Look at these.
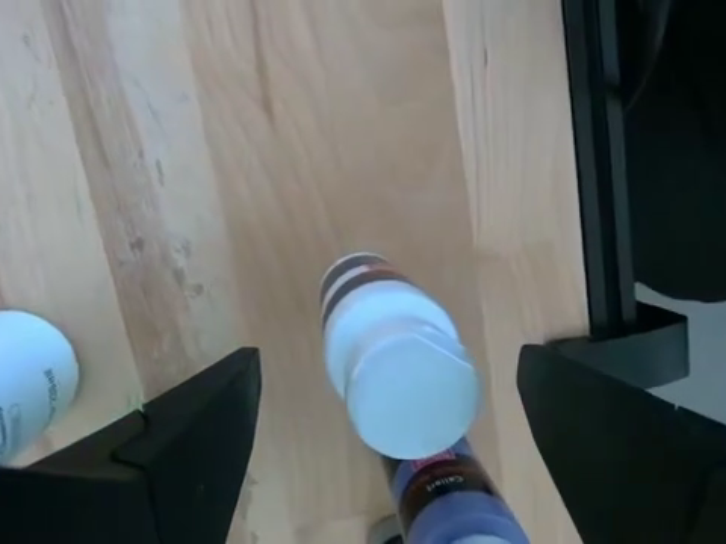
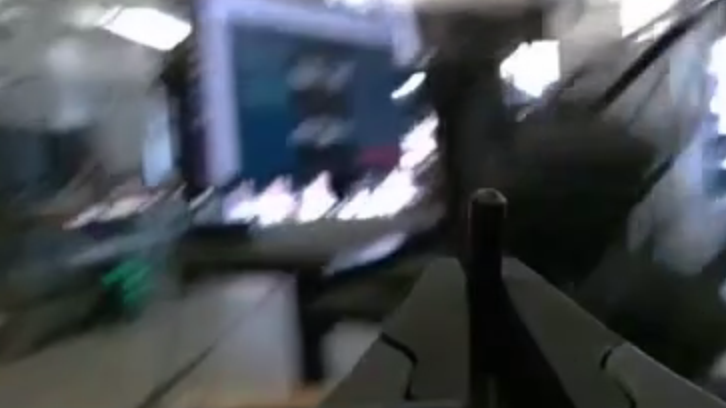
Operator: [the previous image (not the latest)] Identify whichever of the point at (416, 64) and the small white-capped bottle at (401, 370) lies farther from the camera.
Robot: The point at (416, 64)
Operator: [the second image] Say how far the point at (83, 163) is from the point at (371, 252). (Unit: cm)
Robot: 366.8 cm
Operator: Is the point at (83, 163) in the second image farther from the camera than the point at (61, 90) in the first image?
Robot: Yes
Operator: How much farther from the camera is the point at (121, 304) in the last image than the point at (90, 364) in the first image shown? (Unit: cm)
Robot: 436.0 cm
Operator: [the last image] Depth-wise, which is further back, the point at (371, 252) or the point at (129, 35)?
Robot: The point at (129, 35)
